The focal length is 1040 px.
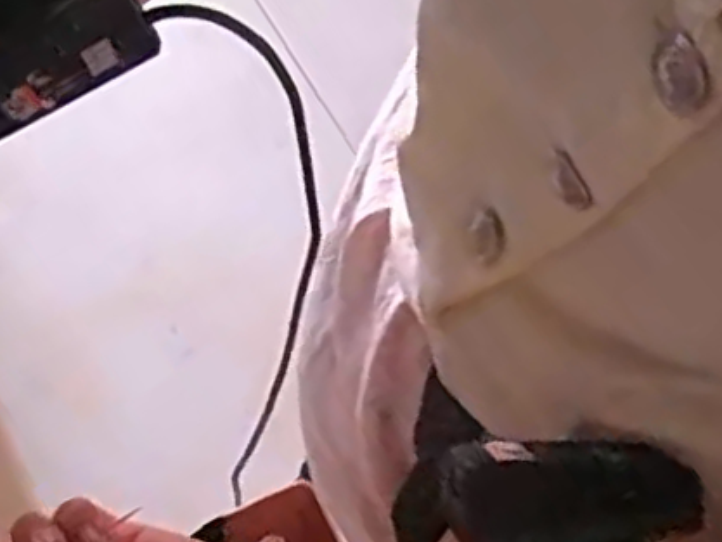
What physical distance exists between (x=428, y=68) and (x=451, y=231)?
2.20 inches

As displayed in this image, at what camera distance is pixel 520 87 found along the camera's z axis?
0.295 metres

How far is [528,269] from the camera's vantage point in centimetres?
34.1

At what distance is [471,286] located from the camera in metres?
0.365

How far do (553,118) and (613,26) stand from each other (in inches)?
1.72

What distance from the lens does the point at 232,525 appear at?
53.3 centimetres

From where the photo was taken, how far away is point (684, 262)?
0.910 feet

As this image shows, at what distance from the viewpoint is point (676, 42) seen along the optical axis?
23.1cm

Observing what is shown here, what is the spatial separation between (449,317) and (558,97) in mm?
120

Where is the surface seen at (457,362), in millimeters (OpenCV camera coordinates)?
(35, 34, 399)

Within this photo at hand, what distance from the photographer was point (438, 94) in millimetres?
351

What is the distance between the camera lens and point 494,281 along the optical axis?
357 mm

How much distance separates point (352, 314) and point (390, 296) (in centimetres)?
5.7

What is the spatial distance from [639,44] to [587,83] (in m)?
0.025

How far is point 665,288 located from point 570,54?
70mm

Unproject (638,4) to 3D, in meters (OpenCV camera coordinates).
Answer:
(0.060, -0.058, 0.238)

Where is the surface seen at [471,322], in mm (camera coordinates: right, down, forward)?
(38, 18, 377)

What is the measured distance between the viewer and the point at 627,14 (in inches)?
9.53
